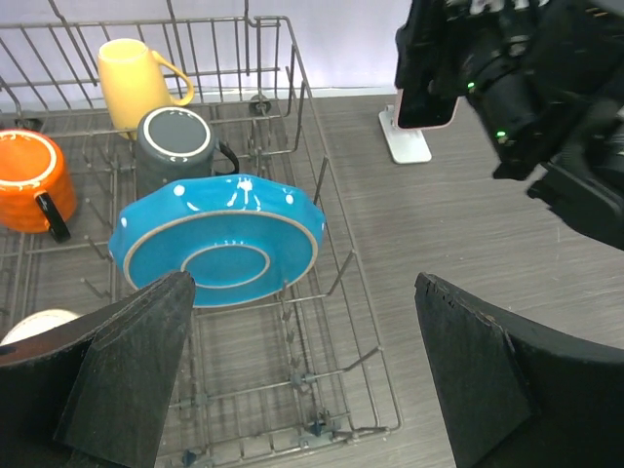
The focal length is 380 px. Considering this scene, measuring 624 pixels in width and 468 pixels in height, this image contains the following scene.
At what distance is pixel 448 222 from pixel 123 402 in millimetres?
546

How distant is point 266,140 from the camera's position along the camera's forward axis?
1.978 feet

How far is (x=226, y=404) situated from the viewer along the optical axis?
0.420m

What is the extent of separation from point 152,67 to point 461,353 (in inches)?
19.11

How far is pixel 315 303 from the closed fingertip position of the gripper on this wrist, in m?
0.348

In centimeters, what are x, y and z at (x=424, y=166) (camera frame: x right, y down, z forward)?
(18.1, -11.3, 62.0)

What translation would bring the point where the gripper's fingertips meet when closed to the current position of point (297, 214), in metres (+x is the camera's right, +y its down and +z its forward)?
(-0.009, -0.036, 0.163)

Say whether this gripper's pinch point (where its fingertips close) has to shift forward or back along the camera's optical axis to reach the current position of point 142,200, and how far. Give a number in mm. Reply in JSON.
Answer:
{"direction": "forward", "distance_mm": 136}

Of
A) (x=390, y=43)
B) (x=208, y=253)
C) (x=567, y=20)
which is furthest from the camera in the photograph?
(x=390, y=43)

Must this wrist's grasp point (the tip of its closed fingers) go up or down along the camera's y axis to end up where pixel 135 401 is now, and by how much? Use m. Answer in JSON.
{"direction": "down", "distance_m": 0.025}

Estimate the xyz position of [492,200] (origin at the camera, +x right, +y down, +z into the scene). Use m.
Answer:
(0.286, -0.057, 0.606)

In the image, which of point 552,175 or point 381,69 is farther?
point 381,69

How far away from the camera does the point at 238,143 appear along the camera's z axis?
58.5 centimetres

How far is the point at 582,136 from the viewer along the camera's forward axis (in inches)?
9.41

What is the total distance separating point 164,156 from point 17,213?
17.1 cm

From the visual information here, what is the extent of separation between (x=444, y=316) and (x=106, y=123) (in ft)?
1.948

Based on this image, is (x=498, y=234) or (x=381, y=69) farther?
(x=381, y=69)

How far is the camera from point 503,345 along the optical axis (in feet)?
0.276

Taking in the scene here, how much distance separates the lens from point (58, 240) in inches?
16.81

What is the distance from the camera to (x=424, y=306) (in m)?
0.140

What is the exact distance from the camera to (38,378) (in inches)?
2.55

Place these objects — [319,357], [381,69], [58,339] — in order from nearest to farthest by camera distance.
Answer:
[58,339]
[319,357]
[381,69]

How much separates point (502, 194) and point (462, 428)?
1.916ft

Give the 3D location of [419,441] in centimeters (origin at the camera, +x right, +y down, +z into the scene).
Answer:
(12.1, 23.2, 43.0)

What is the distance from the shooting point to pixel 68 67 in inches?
20.65

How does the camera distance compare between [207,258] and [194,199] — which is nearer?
[194,199]

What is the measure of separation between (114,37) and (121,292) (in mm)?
325
